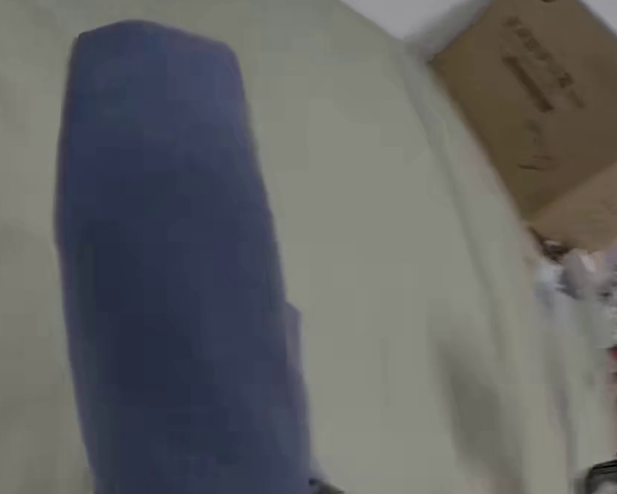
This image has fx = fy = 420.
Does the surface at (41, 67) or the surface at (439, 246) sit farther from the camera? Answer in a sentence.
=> Looking at the surface at (41, 67) and the surface at (439, 246), the one further back is the surface at (439, 246).
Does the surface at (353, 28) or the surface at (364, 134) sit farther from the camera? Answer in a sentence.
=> Looking at the surface at (353, 28) and the surface at (364, 134), the one further back is the surface at (353, 28).
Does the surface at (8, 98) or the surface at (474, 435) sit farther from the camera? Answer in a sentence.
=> Looking at the surface at (8, 98) and the surface at (474, 435), the one further back is the surface at (474, 435).
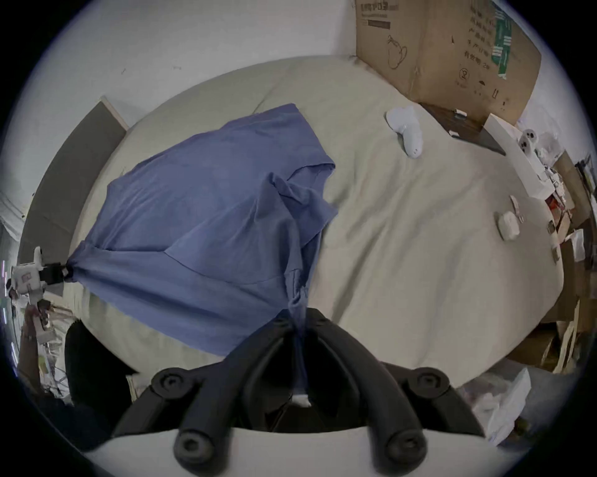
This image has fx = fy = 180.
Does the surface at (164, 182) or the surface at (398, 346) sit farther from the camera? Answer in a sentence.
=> Looking at the surface at (164, 182) and the surface at (398, 346), the one further back is the surface at (164, 182).
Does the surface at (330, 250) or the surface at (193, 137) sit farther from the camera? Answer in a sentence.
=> Looking at the surface at (330, 250) and the surface at (193, 137), the one further back is the surface at (193, 137).
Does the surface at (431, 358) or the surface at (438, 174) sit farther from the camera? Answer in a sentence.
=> Looking at the surface at (431, 358) and the surface at (438, 174), the one further back is the surface at (438, 174).
